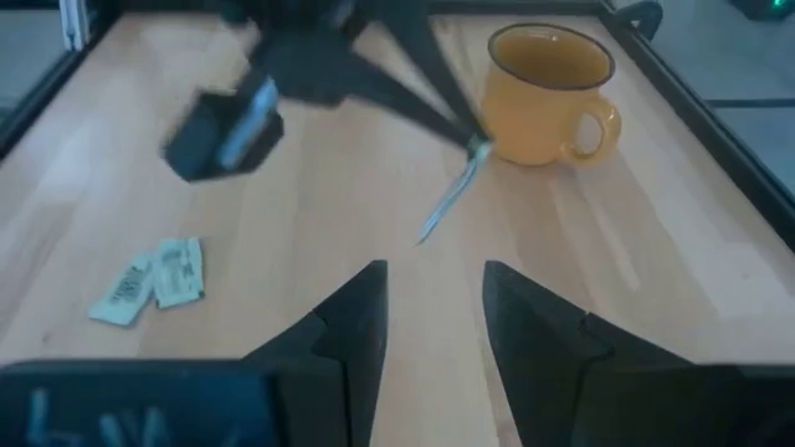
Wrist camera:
The span of the mug seen at (553, 66) from edge to edge is 9.6 cm.
The distance between the lens and the mug seen at (553, 66) is 38.5 cm.
